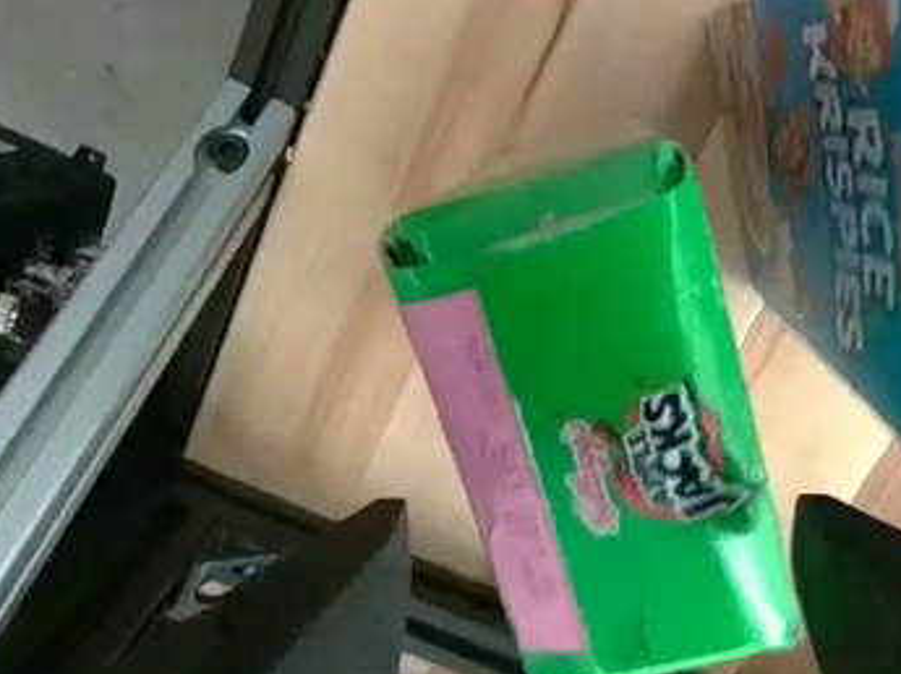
The left-right offset of the green box at column 591, row 411 with respect to the end effector is 0.3 cm left.
The gripper's remaining advance to be level with the green box at column 591, row 411 is 0.6 cm.
In my own camera frame, to point at the green box at column 591, row 411 I have to go up.
